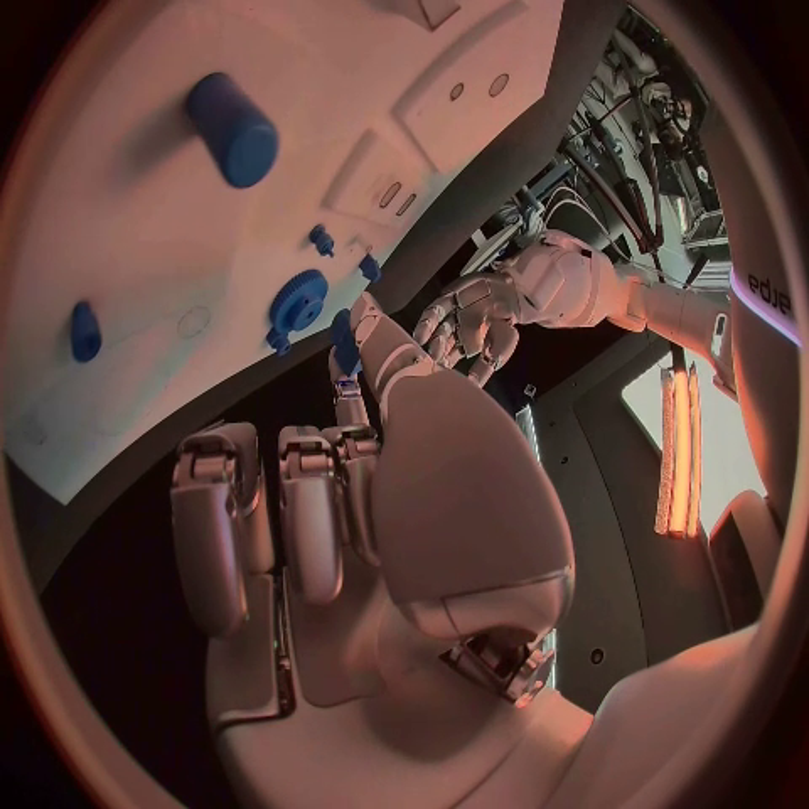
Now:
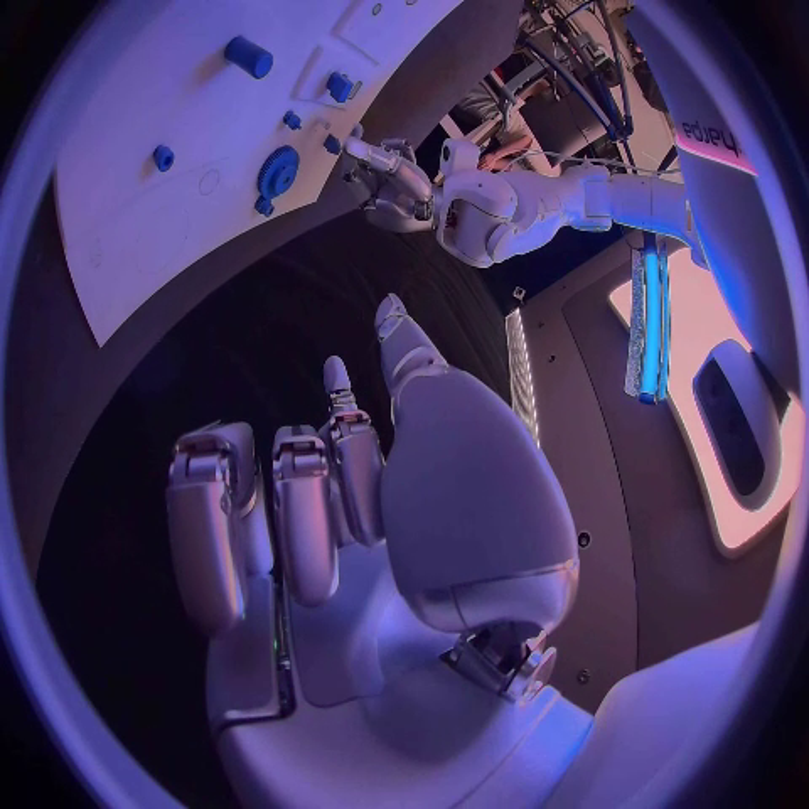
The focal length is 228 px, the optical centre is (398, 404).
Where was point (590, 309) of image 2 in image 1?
[603, 407]
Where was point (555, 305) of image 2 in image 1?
[567, 404]
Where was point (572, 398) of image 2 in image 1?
[585, 503]
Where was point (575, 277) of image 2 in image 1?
[586, 373]
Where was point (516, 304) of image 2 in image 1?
[527, 401]
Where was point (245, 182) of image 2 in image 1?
[252, 313]
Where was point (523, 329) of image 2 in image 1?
[534, 430]
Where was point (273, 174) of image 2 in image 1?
[293, 306]
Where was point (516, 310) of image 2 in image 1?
[527, 407]
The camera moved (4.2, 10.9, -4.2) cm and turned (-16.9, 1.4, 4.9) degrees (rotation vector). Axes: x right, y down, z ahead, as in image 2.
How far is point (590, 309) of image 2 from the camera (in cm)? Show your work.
In image 1: (603, 407)
Lens distortion: too large to triangulate
Estimated depth ≈ 178.3 cm
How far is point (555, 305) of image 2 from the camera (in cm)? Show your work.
In image 1: (567, 404)
Lens distortion: too large to triangulate
Estimated depth ≈ 226.1 cm
